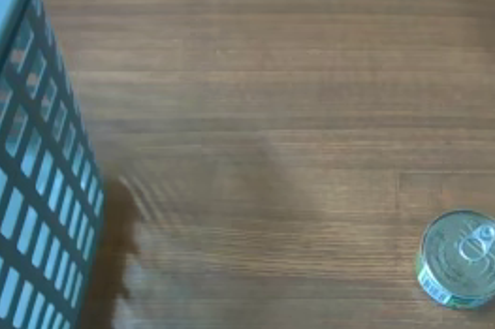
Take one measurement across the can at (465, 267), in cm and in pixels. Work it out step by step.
Actual size ≈ 7.7 cm
Edges: (465, 211), (465, 307)
Size in the image = 307 − 211 = 96 px
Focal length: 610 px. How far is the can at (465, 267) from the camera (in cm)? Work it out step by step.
Depth = focal length × actual size ÷ size in the image = 610 × 7.7 ÷ 96 = 48.9 cm
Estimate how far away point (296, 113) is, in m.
0.571
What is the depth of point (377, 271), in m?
0.504
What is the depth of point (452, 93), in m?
0.585
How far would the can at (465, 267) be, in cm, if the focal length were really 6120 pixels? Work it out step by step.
Depth = focal length × actual size ÷ size in the image = 6120 × 7.7 ÷ 96 = 490.9 cm
